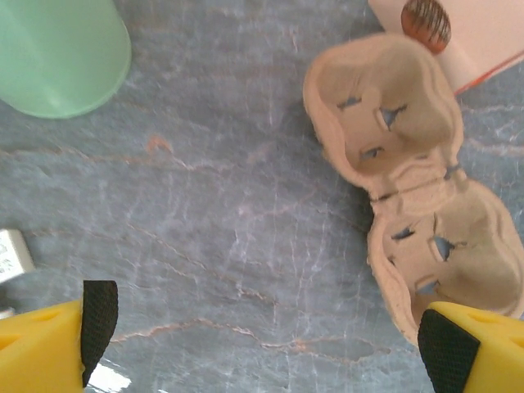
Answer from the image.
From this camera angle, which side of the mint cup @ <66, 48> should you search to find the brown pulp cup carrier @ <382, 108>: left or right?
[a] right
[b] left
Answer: a
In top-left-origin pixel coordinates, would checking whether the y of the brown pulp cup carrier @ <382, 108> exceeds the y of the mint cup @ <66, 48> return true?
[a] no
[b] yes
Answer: b
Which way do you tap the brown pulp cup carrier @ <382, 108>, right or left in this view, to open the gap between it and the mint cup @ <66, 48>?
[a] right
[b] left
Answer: a
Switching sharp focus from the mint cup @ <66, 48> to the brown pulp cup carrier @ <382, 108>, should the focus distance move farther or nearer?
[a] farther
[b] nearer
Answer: a
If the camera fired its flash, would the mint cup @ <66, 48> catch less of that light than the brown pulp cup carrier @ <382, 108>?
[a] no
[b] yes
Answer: a
